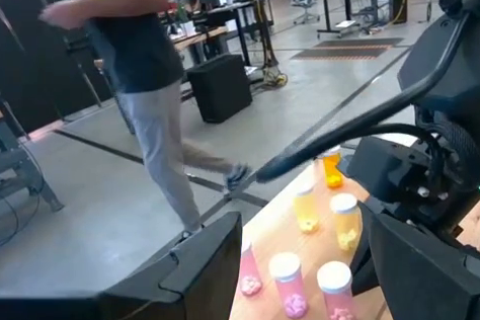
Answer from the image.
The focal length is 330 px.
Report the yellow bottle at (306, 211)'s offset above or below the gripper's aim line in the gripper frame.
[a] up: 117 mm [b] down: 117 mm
b
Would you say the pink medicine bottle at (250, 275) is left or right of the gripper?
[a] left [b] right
a
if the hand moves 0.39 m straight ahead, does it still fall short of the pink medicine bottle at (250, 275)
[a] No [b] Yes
a
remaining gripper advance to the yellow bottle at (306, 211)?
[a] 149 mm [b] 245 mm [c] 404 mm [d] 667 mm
b
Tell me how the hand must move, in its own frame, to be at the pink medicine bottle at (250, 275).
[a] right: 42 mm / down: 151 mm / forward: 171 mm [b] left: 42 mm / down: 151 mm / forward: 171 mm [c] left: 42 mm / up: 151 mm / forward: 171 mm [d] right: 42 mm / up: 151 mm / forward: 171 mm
b
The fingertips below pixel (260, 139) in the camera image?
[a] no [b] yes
b
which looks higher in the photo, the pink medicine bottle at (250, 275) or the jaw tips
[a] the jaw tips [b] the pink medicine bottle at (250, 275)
a
